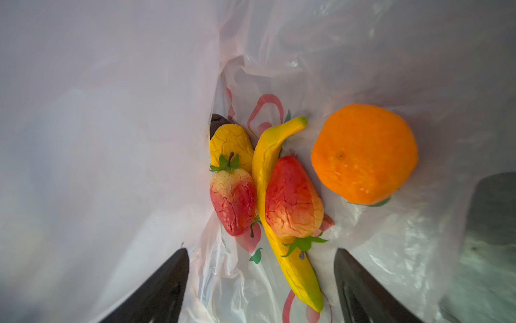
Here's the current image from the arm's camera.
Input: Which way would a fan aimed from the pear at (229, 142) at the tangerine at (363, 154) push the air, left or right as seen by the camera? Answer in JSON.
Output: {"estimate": "right"}
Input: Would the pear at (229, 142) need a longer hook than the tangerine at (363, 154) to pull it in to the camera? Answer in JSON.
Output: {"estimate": "yes"}
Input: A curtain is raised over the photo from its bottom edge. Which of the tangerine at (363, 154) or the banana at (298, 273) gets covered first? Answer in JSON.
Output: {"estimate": "the banana"}
